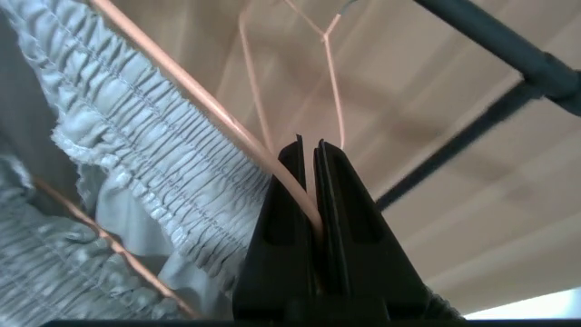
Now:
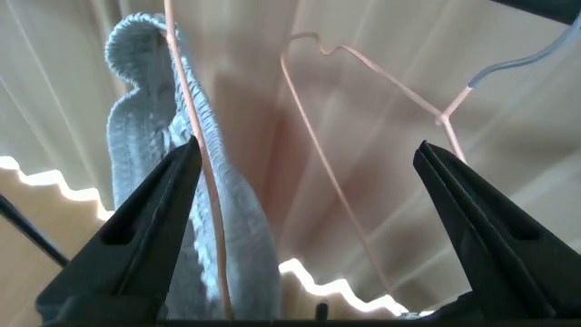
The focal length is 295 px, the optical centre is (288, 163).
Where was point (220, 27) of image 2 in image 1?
out of view
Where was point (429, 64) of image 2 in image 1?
[349, 47]
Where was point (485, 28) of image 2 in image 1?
[390, 24]
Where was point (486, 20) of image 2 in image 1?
[390, 17]
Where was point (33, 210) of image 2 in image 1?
out of view
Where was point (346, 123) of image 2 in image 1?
[279, 90]
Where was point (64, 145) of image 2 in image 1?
out of view
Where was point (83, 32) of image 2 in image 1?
out of view
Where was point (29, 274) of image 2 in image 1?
out of view
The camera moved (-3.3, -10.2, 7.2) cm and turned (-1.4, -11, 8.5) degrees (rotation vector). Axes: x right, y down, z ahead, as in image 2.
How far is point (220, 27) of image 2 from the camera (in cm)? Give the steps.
Same point in image 1: out of view, so can't triangulate
Depth by eye ~ 43.4 cm
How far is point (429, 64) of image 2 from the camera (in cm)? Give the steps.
Same point in image 1: (349, 47)
Lens distortion: small
Without the rotation = (349, 47) rotated by (1.4, 11, -8.5) degrees = (392, 19)
Shift in y = 19 - 64 = -45 px
Pixels from centre = 19 - 163 = -144 px
Depth = (focal length * move down - pixels from centre * move ahead) / shift = (295 * (-10.2) - (-144) * 7.2) / (-45) = (-3009 - (-1036.8)) / (-45) = -1972.2 / (-45) = 43.8 cm
